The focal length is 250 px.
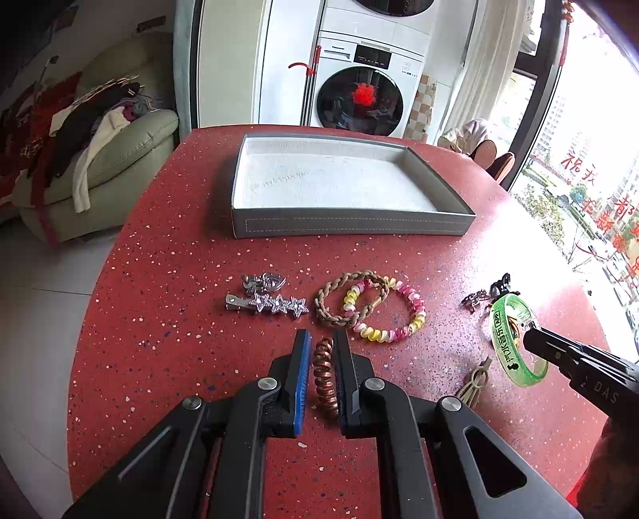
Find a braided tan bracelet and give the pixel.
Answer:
(352, 298)

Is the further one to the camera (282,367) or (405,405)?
(282,367)

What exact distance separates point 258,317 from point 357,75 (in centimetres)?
136.0

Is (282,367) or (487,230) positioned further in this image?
(487,230)

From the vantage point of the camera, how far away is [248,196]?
0.271 metres

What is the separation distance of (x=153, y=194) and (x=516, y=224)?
24.52 inches

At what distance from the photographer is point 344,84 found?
1.020m

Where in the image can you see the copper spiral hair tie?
[324, 375]

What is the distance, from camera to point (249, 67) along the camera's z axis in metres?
0.713

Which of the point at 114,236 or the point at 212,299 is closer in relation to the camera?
the point at 212,299

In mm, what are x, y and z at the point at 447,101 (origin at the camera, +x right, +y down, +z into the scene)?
(846, -1161, 1211)

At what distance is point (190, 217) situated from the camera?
0.245 m

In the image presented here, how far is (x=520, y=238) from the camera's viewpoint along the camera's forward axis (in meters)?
0.338

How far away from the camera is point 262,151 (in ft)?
1.159

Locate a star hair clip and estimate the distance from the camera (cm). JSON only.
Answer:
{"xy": [267, 304], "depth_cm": 17.9}

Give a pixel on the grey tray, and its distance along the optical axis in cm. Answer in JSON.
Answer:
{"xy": [352, 224], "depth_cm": 24.3}

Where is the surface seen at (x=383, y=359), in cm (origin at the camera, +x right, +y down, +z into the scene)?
(4.6, 6.5, 17.2)

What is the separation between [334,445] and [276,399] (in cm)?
8.9

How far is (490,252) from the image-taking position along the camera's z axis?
0.287 meters

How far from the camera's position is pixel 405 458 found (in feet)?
0.146

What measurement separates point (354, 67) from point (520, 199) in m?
4.082
